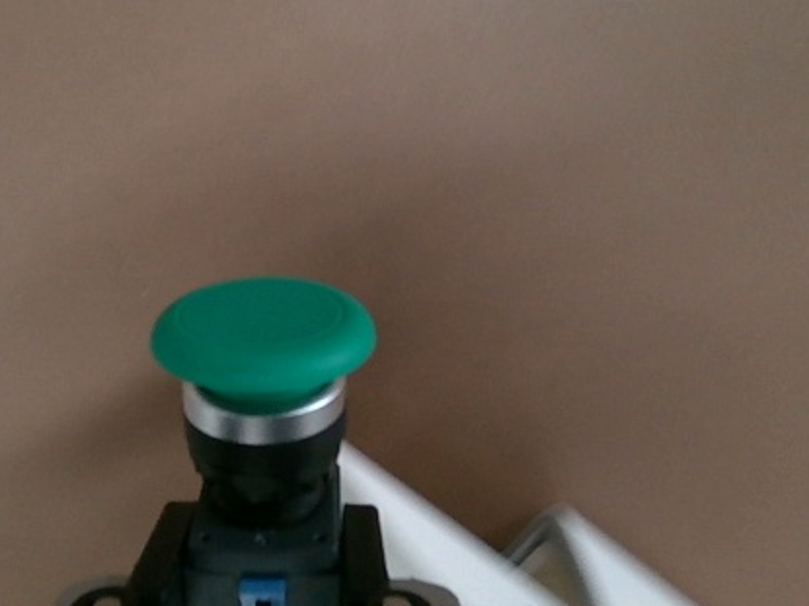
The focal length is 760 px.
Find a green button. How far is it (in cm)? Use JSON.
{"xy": [262, 343], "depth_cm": 13.6}
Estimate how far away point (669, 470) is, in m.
0.377
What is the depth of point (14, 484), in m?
0.402
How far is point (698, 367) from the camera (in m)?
0.362
